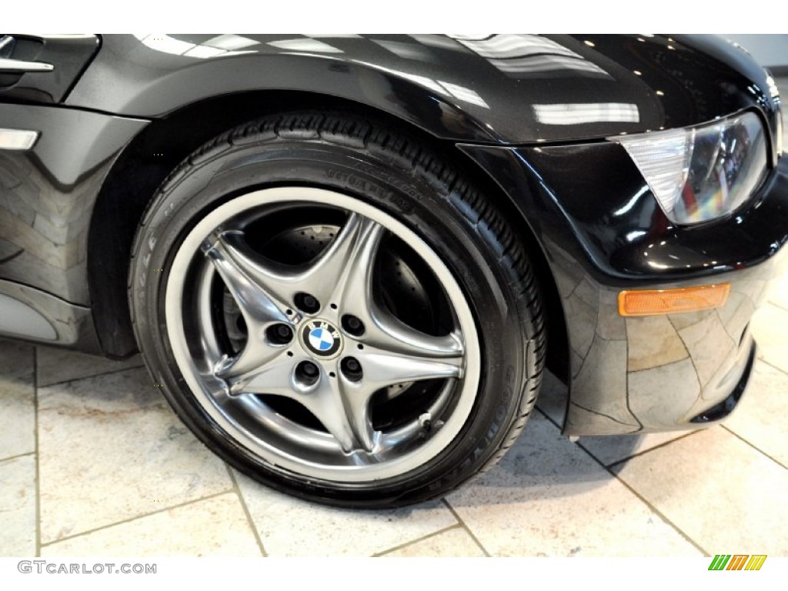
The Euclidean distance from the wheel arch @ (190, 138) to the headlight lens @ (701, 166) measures 0.72 metres.
